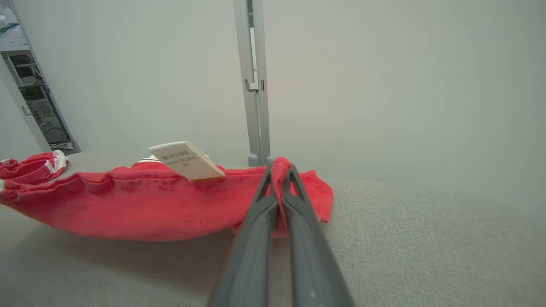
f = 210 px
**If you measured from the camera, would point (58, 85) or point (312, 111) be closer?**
point (312, 111)

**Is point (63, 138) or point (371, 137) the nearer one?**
point (371, 137)

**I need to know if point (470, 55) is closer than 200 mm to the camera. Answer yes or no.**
no

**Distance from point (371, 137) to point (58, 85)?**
roughly 1343 mm

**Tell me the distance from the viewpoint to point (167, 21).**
roughly 649 mm

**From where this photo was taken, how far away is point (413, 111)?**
roughly 561 mm

